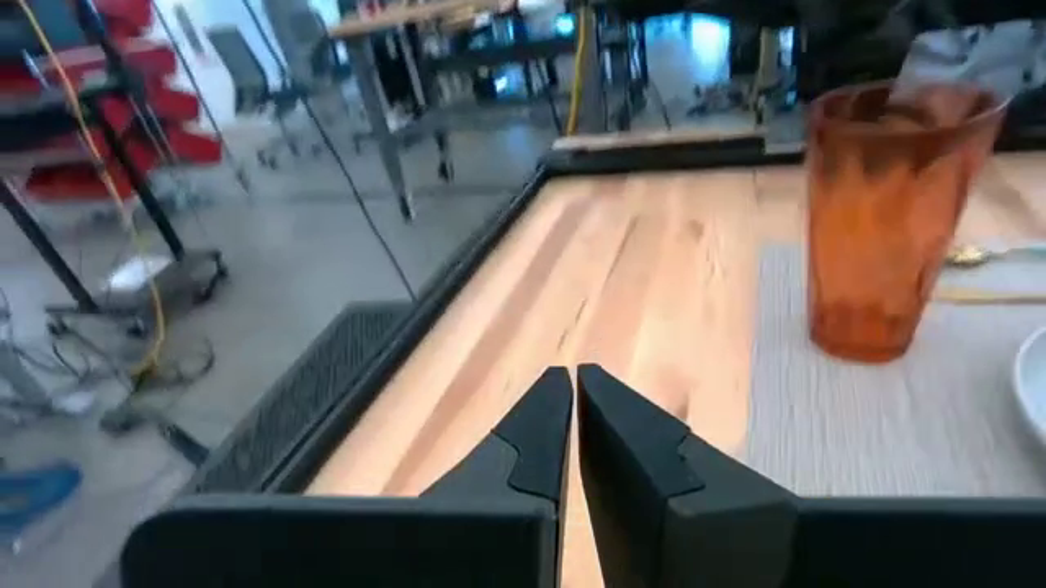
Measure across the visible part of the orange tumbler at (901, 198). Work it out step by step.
True size ≈ 16.3 cm
Edge pixels: (894, 356), (907, 92)
Apparent size = sqrt((907 - 894)^2 + (356 - 92)^2) = 264 px
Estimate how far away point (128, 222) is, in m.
3.065
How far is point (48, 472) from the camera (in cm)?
171.7
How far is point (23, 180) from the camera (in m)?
3.250
